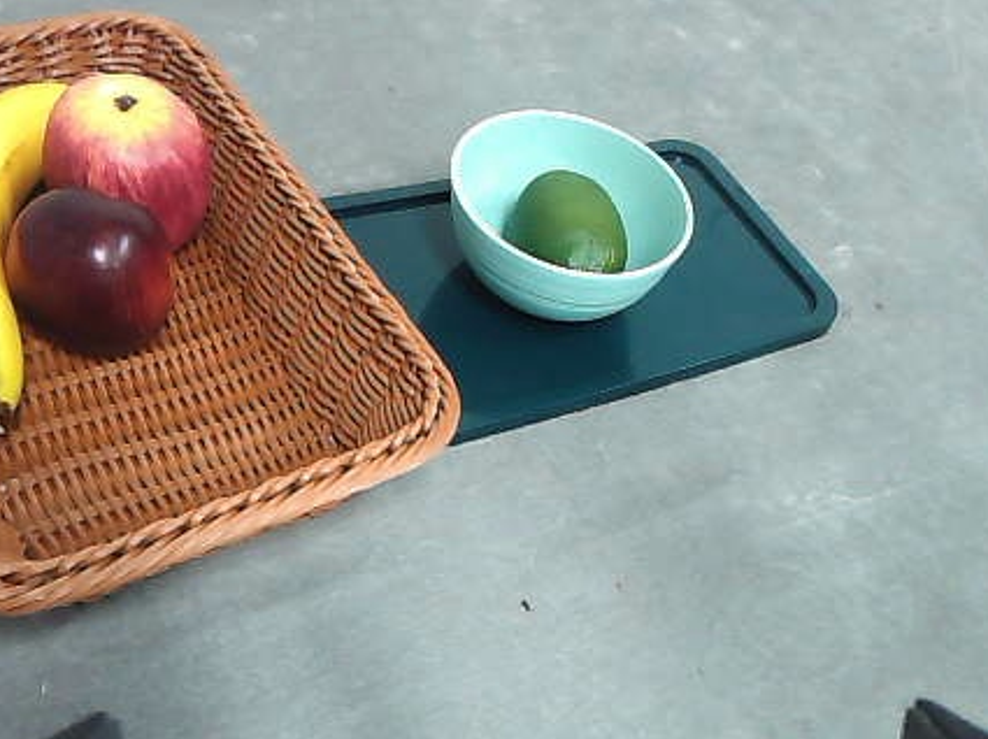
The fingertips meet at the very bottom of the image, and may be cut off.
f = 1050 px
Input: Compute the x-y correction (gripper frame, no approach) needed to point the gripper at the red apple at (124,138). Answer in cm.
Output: 16.1cm to the left, 5.1cm up
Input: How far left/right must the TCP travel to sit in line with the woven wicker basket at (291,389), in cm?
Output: 9.9cm to the left
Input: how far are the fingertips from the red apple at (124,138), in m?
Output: 0.386m
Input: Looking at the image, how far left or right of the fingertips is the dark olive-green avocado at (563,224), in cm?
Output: 2.1cm to the right
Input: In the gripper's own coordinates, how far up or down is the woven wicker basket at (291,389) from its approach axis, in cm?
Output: 5.2cm down
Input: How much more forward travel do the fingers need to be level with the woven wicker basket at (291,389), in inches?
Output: 13.3in
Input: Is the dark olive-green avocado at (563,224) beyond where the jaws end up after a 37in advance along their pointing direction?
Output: No
